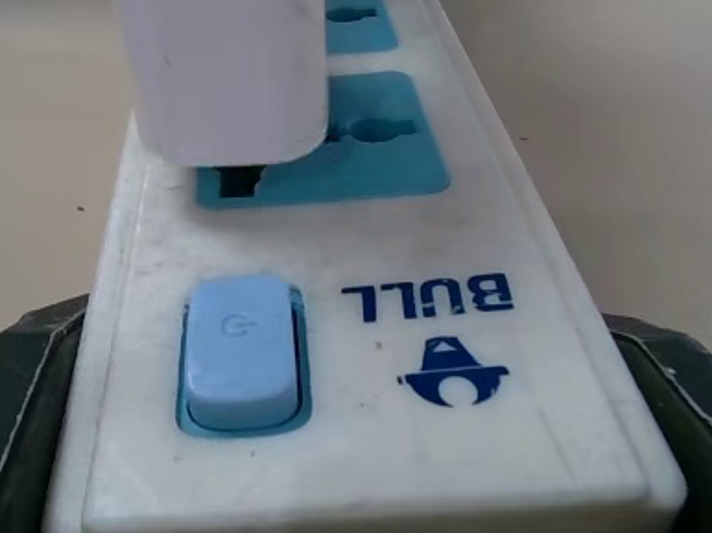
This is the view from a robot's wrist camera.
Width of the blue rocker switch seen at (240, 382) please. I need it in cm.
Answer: 1.1 centimeters
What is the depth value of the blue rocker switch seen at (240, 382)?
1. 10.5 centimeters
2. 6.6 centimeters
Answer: 2
